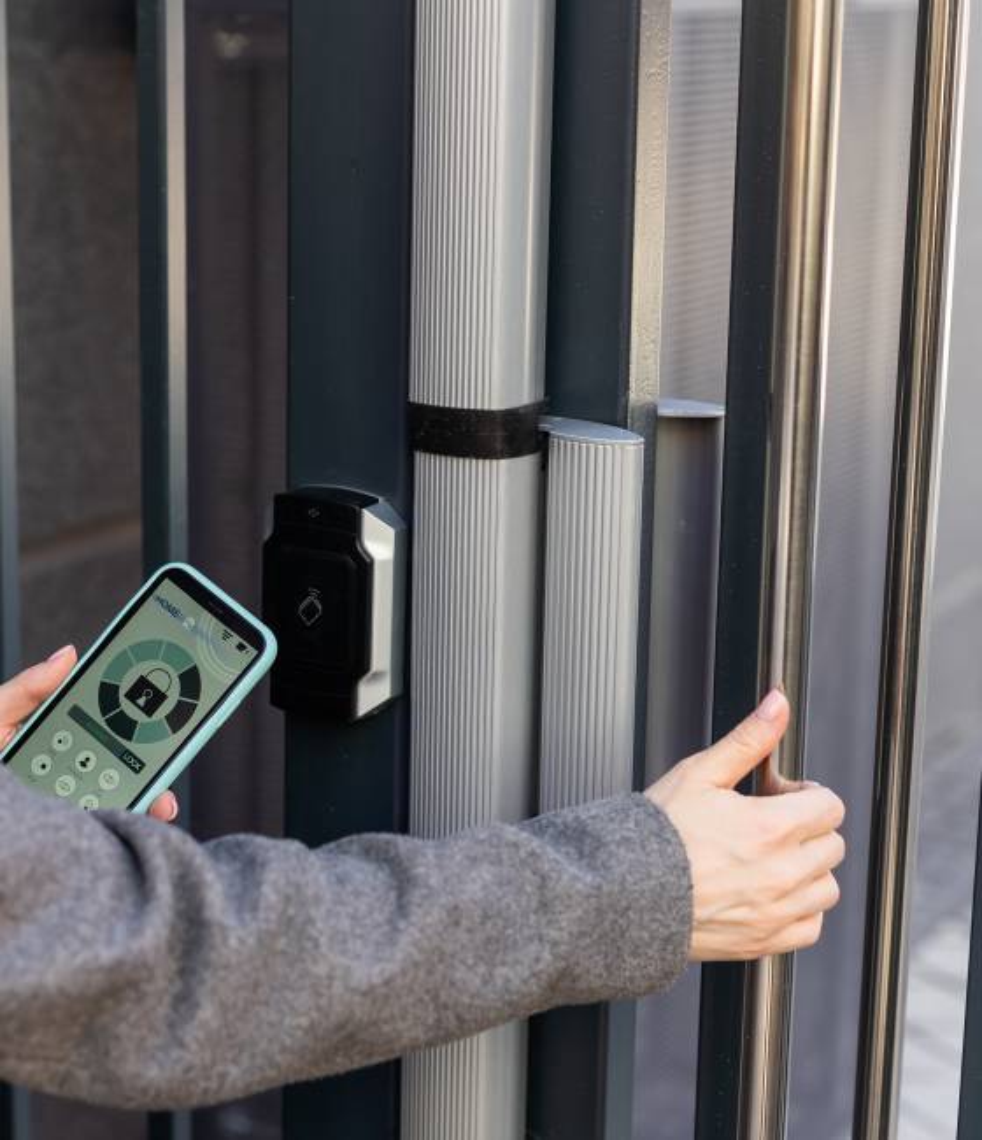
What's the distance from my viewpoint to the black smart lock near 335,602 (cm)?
156.3

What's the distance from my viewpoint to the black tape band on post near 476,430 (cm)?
150.5

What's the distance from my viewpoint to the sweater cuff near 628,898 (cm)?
137.8

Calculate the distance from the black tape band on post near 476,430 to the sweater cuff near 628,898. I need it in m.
0.284

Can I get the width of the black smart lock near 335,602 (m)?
0.080

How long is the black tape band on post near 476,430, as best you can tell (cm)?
7.2

